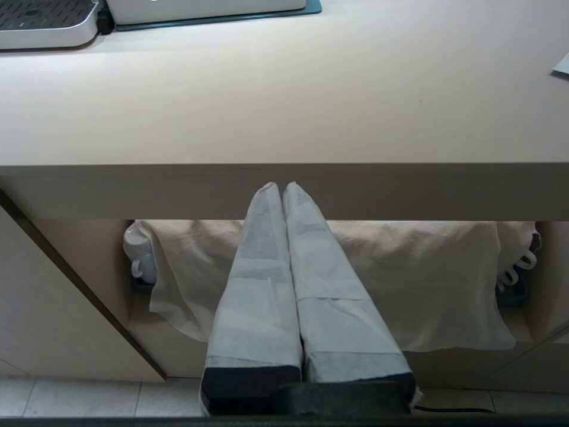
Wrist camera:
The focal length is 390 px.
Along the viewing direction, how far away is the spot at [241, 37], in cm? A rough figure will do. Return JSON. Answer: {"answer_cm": 51}
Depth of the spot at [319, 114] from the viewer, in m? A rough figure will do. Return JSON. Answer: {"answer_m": 0.41}
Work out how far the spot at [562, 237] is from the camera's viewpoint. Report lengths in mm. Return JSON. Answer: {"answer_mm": 693}
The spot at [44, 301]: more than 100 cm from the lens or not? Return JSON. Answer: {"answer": false}
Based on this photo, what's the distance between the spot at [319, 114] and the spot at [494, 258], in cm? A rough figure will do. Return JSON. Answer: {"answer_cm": 47}
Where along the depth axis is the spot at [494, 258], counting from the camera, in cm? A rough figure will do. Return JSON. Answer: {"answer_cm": 69}
